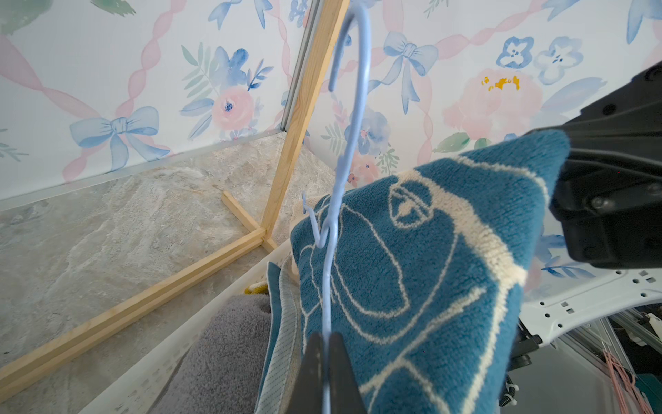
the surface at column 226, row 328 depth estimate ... 0.225 m
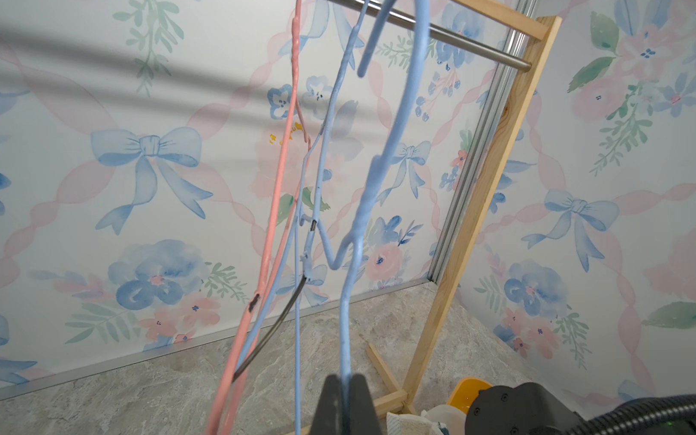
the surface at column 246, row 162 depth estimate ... 0.540 m
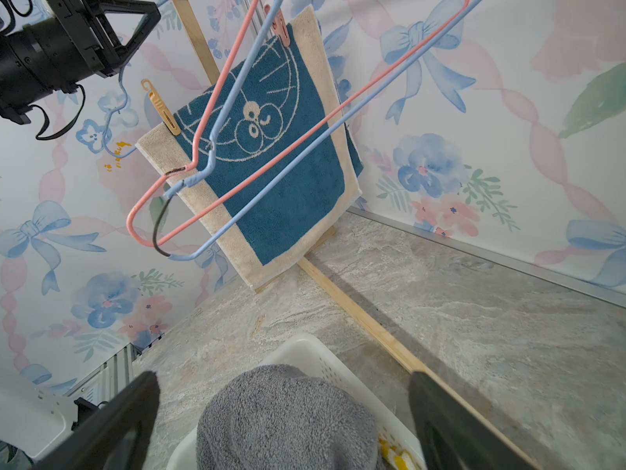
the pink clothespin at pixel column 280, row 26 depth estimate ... 0.384 m
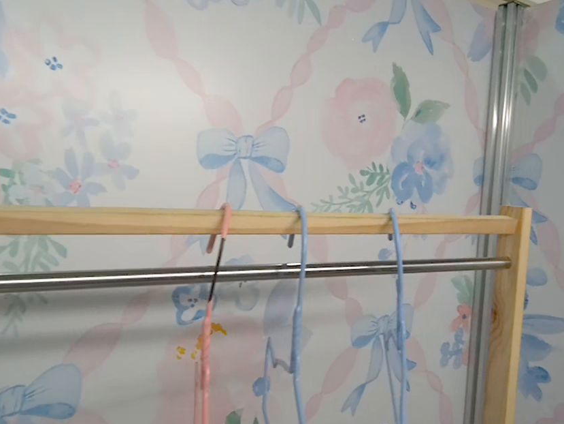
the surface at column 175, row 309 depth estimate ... 0.603 m
